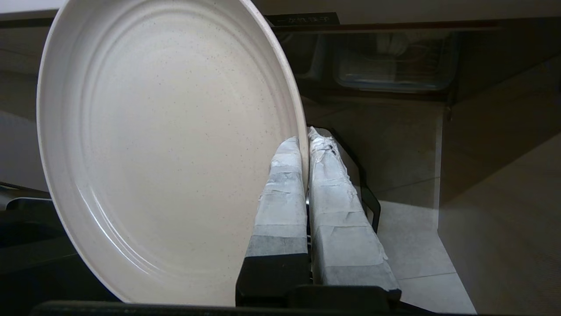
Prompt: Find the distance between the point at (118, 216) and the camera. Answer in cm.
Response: 20.0 cm

